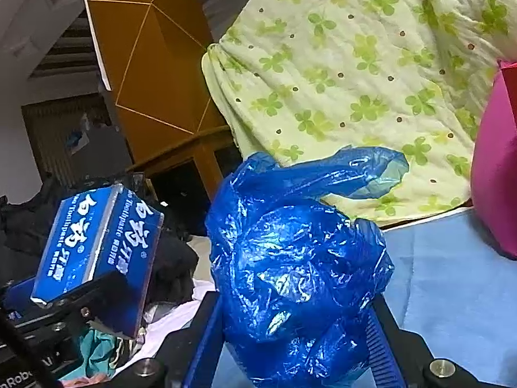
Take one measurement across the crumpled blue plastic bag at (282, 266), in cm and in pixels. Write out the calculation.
True span ≈ 6.8 cm
Edges: (211, 256), (387, 282)
Span in the image = √((387 − 211)² + (282 − 256)²) = 178 px
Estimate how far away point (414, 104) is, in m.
1.085
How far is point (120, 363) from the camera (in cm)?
69.5
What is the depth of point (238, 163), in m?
1.423
